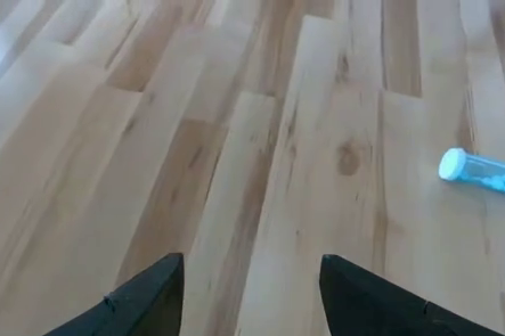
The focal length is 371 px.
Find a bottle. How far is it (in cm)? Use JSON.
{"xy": [485, 171], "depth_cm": 29.9}
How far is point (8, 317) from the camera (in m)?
0.239
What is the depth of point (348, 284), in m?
0.088
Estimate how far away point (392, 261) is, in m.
0.273
